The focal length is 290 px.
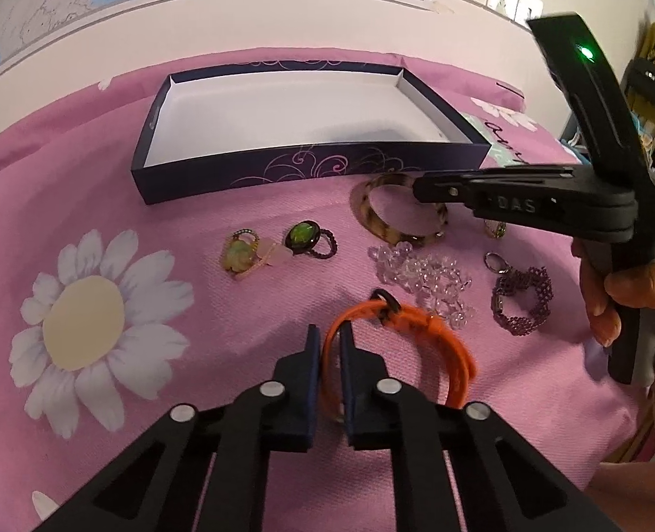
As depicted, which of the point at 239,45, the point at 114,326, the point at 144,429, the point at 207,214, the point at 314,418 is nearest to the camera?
the point at 314,418

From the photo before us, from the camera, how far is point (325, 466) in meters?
0.10

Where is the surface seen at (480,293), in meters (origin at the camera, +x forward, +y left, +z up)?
(0.161, -0.094, -0.018)

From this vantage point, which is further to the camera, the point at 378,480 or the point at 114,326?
the point at 114,326

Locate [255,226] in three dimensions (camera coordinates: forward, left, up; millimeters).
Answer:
(172, 44, 24)

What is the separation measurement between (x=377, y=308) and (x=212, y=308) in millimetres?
81

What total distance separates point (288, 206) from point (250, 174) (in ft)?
0.12

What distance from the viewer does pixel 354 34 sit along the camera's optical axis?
0.33 m

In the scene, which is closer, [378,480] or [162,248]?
[378,480]

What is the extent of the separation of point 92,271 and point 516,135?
51.1 cm

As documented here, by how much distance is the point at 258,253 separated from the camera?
157 mm

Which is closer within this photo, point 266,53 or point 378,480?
point 378,480

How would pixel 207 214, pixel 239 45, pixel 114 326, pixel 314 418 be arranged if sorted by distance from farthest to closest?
pixel 239 45 > pixel 207 214 > pixel 114 326 > pixel 314 418

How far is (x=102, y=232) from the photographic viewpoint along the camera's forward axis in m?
0.15

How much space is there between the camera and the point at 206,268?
15.0 centimetres

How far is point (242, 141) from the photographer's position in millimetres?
219

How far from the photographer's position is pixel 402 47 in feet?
1.17

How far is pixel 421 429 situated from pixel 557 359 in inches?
5.69

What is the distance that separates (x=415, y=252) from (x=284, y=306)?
0.285ft

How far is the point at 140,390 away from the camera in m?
0.10

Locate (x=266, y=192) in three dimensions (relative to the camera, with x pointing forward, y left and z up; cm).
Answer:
(19.1, 4.2, 5.0)

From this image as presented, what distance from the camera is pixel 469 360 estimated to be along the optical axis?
0.12 meters

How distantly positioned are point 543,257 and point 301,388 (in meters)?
0.21
